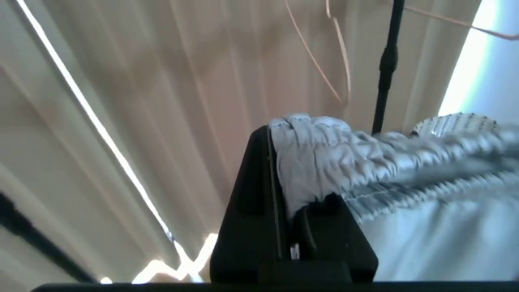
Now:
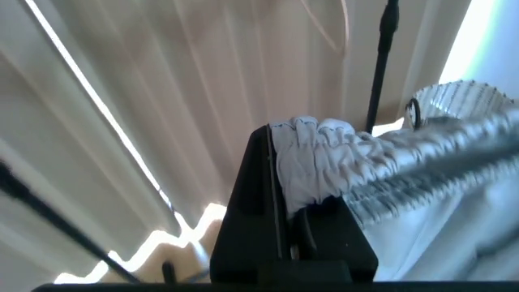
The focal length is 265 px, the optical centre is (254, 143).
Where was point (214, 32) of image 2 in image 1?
[219, 66]
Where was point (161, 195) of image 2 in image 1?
[161, 224]
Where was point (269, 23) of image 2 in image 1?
[272, 58]
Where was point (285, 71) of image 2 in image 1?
[288, 103]
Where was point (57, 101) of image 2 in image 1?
[63, 131]
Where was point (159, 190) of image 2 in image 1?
[159, 219]
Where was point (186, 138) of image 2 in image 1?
[189, 167]
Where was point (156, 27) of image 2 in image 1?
[164, 61]
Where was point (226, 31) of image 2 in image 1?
[231, 65]
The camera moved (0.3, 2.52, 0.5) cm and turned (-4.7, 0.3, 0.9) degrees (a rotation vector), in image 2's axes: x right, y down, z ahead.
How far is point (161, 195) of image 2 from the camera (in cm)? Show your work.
Same point in image 1: (161, 224)
Lens distortion: small
Without the rotation = (161, 224) rotated by (4.7, -0.3, -0.9) degrees = (163, 202)
Shift in y = 202 - 195 = 7 px, too small to triangulate
Estimated depth: about 90.4 cm
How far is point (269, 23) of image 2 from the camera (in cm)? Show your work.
Same point in image 1: (272, 58)
Lens distortion: small
Without the rotation = (272, 58) rotated by (4.7, -0.3, -0.9) degrees = (270, 33)
Shift in y = 33 - 23 = 10 px
Pixels from centre = 33 - 143 = -110 px
Depth = (focal length * move down - pixels from centre * move ahead) / shift = (265 * 2.52 - (-110) * 0.5) / 10 = (667.8 - (-55)) / 10 = 722.8 / 10 = 72.3 cm
